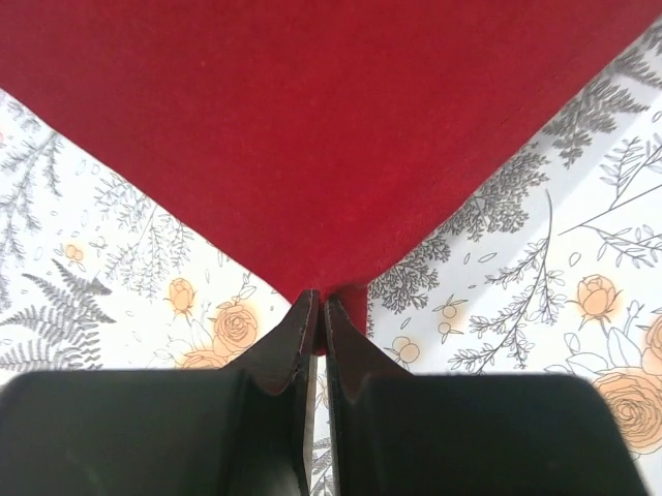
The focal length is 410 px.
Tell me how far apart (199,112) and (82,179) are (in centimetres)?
9.2

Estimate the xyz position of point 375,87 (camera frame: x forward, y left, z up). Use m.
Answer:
(0.204, -0.027, 0.083)

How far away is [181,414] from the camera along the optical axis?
0.102ft

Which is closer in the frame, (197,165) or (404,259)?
(404,259)

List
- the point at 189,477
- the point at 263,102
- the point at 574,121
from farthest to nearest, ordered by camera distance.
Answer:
the point at 263,102, the point at 574,121, the point at 189,477

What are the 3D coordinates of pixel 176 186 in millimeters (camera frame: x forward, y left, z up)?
(236, 85, 38)

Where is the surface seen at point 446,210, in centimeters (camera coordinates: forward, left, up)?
(19.7, -6.0, 2.0)

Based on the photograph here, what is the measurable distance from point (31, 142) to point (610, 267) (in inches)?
13.44

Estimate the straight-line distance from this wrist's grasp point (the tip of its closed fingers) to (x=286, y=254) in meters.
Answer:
0.078

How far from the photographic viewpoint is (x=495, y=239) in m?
0.199

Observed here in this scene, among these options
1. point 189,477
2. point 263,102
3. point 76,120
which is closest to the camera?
point 189,477

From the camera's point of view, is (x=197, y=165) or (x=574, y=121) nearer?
(x=574, y=121)

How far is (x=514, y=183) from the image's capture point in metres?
0.195

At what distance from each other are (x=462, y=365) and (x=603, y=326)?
0.222ft

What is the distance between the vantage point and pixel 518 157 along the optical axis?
193 millimetres

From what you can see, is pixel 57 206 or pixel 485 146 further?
pixel 57 206

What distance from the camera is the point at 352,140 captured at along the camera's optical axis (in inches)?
8.24

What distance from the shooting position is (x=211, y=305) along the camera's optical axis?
0.783 ft

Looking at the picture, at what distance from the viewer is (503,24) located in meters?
0.187

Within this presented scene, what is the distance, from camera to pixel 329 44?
207 mm

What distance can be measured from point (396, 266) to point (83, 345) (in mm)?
210

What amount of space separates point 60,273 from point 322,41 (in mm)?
218

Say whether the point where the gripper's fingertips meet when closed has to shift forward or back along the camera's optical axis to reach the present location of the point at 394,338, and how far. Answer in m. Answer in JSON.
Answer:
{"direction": "forward", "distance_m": 0.065}

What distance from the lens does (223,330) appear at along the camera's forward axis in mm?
238

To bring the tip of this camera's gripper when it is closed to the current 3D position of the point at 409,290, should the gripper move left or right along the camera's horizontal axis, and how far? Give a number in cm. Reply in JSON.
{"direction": "right", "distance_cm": 4.6}

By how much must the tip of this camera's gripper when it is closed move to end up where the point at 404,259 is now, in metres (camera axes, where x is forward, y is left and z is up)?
(0.060, -0.044, 0.014)
